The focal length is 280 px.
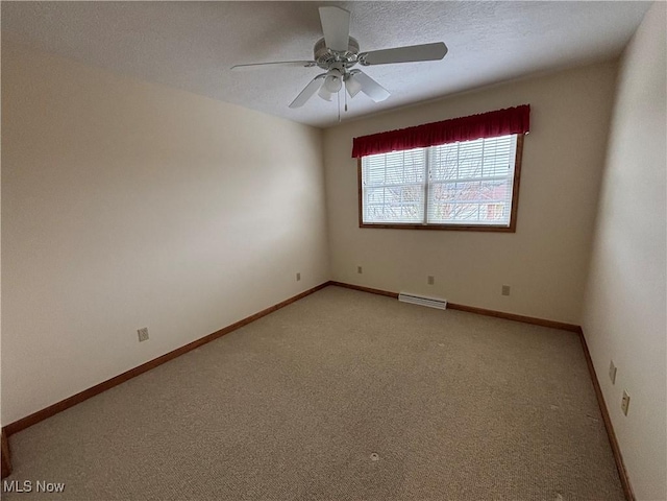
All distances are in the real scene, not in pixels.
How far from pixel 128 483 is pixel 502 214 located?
139 inches

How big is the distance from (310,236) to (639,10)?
11.1 feet

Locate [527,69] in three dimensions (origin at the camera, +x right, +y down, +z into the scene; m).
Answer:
(1.62, -1.51, 2.31)

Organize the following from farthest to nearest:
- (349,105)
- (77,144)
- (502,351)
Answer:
(349,105) → (502,351) → (77,144)

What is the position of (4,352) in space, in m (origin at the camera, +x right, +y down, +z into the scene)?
(-2.02, 0.63, 1.70)

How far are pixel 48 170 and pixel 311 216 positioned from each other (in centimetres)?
266

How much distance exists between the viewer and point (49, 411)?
187cm

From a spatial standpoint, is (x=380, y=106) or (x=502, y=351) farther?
(x=380, y=106)

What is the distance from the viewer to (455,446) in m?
1.52

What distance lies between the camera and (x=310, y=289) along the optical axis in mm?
4098

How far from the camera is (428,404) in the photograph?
1.84 m

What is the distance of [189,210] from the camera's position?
2576 mm

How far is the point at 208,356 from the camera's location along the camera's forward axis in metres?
2.53

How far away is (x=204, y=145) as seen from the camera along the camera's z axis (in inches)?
104

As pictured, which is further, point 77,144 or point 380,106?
point 380,106

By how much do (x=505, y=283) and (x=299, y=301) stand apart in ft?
8.21

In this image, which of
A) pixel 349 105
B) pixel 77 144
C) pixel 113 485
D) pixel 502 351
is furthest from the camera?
pixel 349 105

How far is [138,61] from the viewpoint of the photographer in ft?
6.28

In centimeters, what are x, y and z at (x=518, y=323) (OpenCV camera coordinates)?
(195, 76, 292)

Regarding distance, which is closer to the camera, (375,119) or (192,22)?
(192,22)

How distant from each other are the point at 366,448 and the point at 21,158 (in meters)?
2.67

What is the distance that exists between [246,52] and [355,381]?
8.06 ft

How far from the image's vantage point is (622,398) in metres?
1.43
